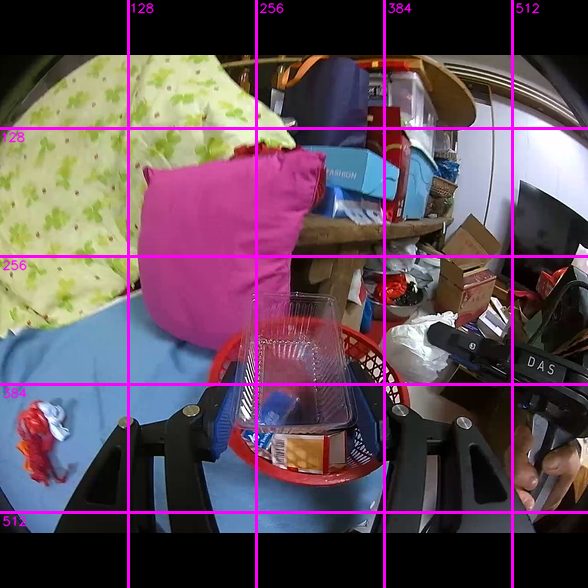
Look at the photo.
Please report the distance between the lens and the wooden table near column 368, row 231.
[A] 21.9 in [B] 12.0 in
[A]
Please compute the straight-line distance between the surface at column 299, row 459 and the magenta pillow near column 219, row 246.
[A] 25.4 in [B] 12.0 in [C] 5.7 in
[B]
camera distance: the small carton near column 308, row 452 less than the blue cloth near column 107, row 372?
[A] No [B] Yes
[B]
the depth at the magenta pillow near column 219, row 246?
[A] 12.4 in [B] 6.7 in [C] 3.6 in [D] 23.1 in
[A]
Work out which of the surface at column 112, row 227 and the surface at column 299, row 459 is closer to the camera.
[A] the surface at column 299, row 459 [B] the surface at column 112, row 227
[A]
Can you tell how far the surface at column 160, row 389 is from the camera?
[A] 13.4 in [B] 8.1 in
[A]
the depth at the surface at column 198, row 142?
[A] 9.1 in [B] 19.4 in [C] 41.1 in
[B]
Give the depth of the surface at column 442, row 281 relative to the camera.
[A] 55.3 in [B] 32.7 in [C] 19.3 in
[A]
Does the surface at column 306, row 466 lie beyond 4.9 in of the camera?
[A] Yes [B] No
[A]
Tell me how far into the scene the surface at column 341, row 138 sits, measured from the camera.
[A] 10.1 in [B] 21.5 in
[B]
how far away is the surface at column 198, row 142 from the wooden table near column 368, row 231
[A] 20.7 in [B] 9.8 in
[A]
